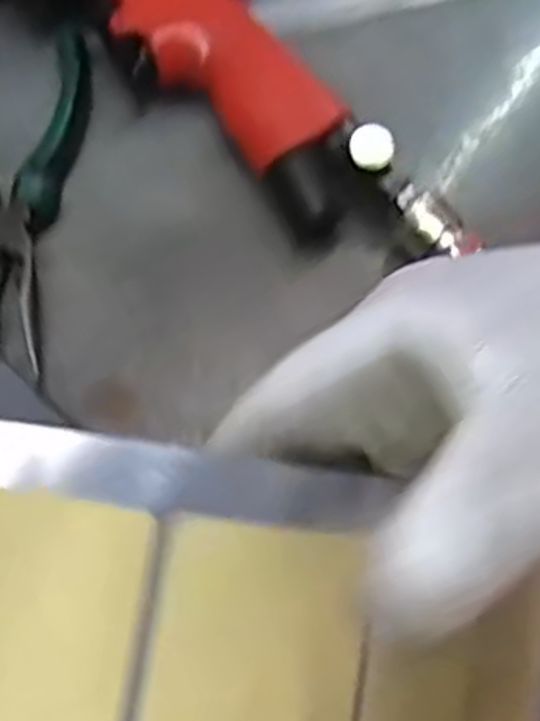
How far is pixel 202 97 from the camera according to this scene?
0.41 m

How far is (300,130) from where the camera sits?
387 mm

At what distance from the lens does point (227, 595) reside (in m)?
0.18

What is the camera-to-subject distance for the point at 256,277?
38.4 centimetres

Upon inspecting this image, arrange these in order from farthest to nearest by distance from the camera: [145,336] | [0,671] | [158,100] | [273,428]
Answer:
[158,100]
[145,336]
[273,428]
[0,671]

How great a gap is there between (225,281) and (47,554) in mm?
227

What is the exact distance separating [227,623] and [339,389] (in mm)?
50

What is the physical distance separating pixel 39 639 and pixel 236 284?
0.23 m

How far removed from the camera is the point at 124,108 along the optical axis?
412mm

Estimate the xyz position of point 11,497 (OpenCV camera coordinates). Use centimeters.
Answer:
(-4.4, 2.3, 16.5)

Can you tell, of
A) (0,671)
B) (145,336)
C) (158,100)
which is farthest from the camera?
(158,100)

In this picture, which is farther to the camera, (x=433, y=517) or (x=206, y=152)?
(x=206, y=152)

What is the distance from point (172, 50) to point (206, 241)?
0.07m

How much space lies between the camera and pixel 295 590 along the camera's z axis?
0.18m

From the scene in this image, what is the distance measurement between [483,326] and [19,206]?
9.30 inches

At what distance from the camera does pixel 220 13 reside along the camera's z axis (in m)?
0.40

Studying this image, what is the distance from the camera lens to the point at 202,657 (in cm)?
17.7

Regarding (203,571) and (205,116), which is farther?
(205,116)

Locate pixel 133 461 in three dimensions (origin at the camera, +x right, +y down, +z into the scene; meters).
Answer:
(-0.024, 0.018, 0.173)

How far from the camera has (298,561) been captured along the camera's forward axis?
0.602 feet

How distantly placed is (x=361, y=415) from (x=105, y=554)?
0.187 feet

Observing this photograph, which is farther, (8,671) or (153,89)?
(153,89)

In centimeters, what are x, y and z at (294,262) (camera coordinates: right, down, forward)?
(0.9, -3.8, 38.6)
